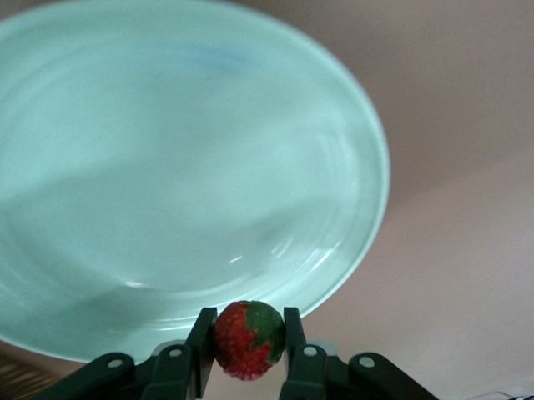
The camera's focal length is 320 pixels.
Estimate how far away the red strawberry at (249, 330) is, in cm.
12.7
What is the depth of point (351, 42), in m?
0.136
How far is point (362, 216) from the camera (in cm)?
17.2
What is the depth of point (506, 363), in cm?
47.0
